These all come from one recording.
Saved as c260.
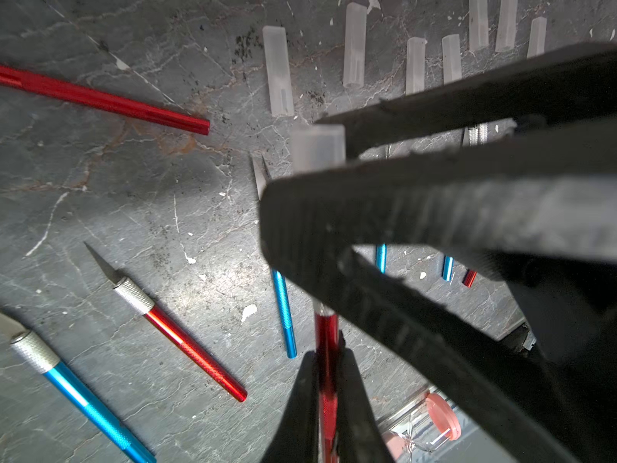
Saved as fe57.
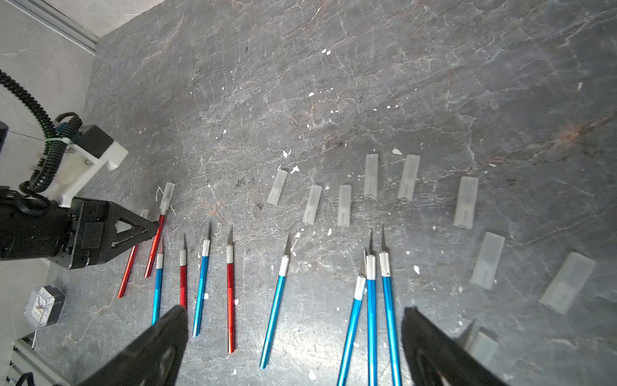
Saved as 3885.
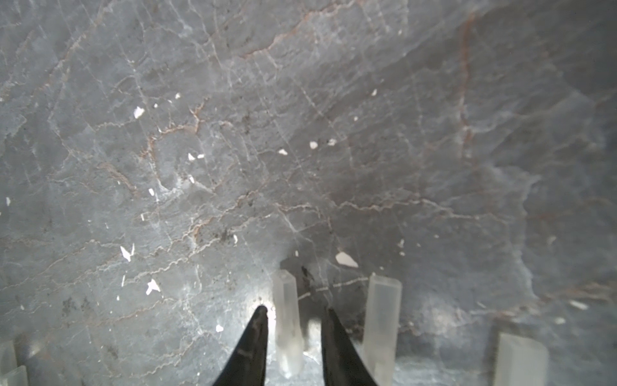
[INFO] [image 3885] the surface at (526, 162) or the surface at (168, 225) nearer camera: The surface at (526, 162)
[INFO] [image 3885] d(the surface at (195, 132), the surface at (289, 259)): 7.2 cm
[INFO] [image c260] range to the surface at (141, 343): 15.9 cm
